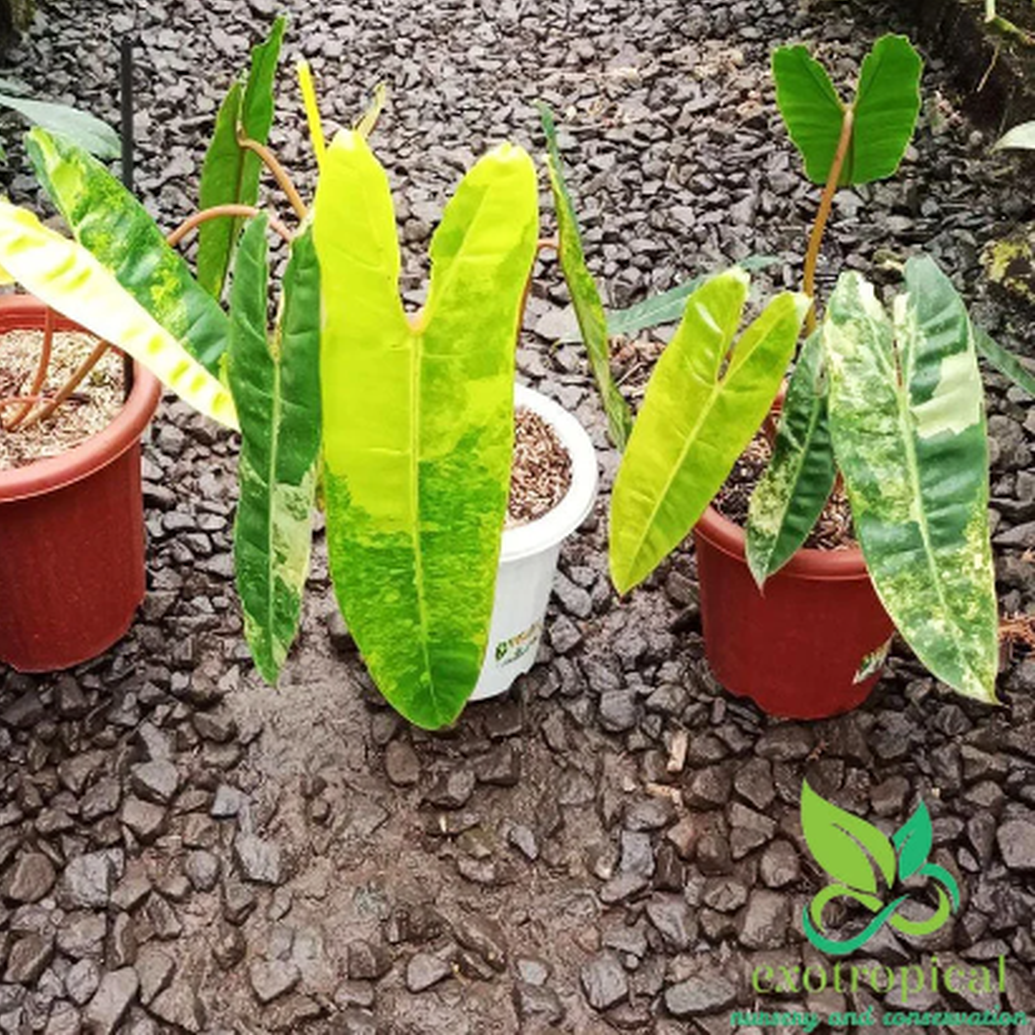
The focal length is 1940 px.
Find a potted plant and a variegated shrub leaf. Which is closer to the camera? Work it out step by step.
Potted plant: pixel (819, 444), depth ~ 118.3 cm
Variegated shrub leaf: pixel (419, 419), depth ~ 101.0 cm
Depths: 101.0 < 118.3
Answer: variegated shrub leaf
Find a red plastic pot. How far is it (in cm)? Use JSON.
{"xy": [41, 527], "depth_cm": 134.1}
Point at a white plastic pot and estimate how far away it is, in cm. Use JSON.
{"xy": [535, 557], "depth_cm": 132.2}
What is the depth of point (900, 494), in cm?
111.8
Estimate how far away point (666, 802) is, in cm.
137.0
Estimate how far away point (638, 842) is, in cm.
134.3
